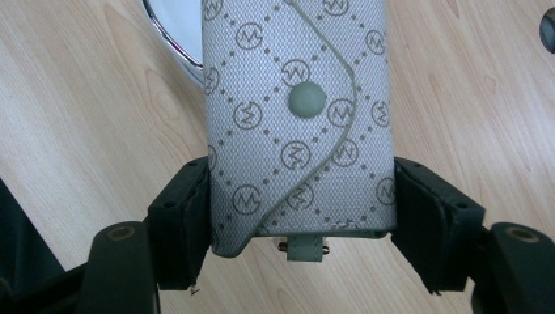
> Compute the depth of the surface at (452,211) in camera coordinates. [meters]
0.066 m.
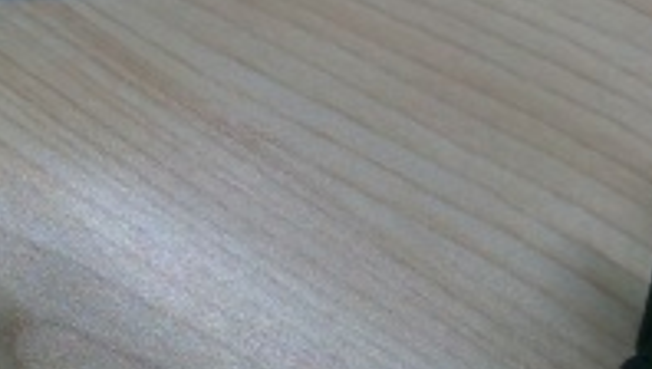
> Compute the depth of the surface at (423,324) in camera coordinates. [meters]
0.100 m.
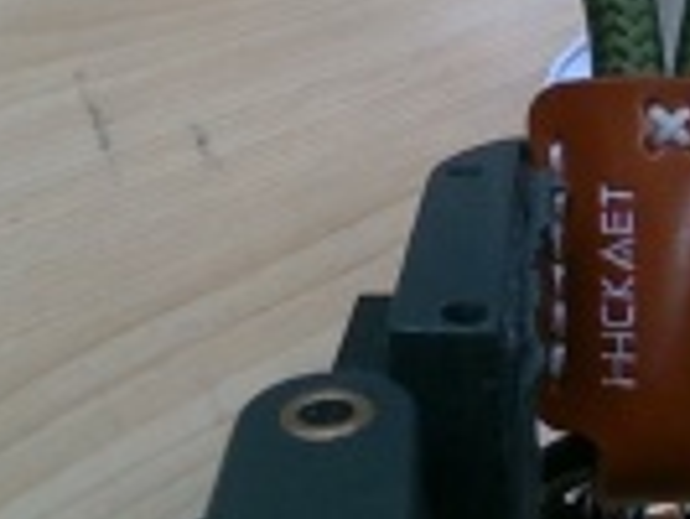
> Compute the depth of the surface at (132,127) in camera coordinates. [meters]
0.284 m.
